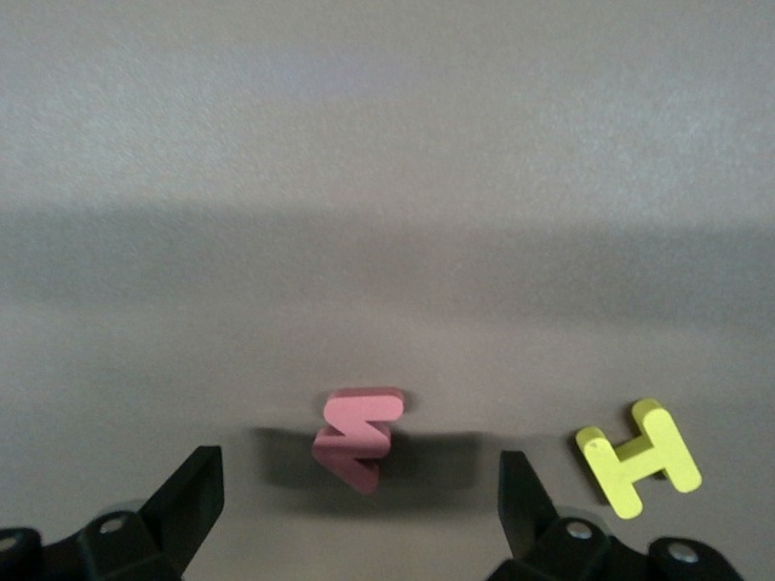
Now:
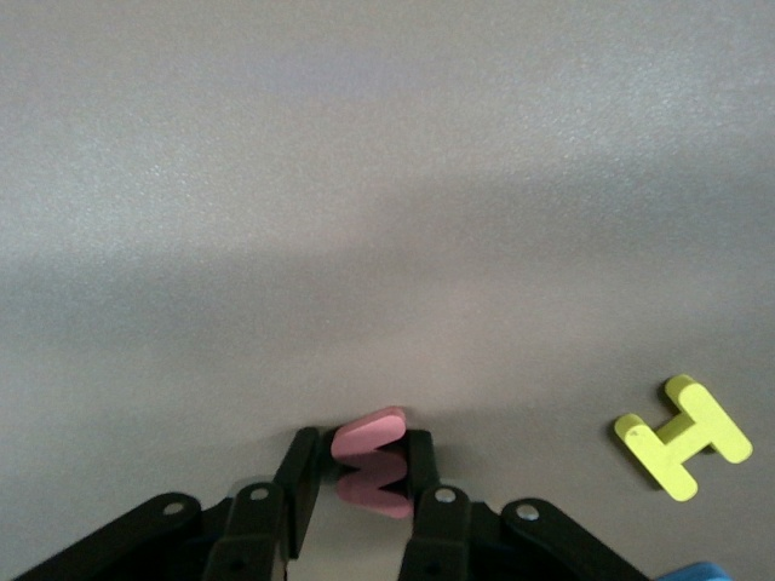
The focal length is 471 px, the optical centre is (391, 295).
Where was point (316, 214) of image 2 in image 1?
[331, 170]
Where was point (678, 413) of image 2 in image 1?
[639, 435]
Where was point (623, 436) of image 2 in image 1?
[582, 446]
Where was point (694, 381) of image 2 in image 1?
[661, 407]
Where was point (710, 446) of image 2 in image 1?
[662, 471]
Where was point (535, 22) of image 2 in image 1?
[584, 25]
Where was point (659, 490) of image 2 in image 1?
[605, 505]
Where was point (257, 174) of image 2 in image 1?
[280, 117]
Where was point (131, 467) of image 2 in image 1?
[95, 384]
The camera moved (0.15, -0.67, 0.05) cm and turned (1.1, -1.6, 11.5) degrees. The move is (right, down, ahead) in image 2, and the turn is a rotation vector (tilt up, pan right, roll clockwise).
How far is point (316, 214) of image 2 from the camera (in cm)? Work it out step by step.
Same point in image 1: (331, 170)
Lens distortion: small
With the camera's turn undone = (331, 170) rotated by (-1.1, 1.6, -11.5) degrees = (322, 193)
Parallax in y = 193 - 214 = -21 px
Pixels from centre = 193 - 295 = -102 px
Depth = (focal length · move down - pixels from centre · move ahead) / parallax = (471 · (-0.67) - (-102) · 0.05) / (-21) = (-315.57 - (-5.1)) / (-21) = -310.47 / (-21) = 14.8 cm
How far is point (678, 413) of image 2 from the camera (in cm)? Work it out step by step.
Same point in image 1: (639, 435)
Lens distortion: small
With the camera's turn undone = (639, 435) rotated by (-1.1, 1.6, -11.5) degrees = (682, 392)
Parallax in y = 392 - 413 = -21 px
Pixels from centre = 392 - 295 = 97 px
Depth = (focal length · move down - pixels from centre · move ahead) / parallax = (471 · (-0.67) - 97 · 0.05) / (-21) = (-315.57 - 4.85) / (-21) = -320.42 / (-21) = 15.3 cm
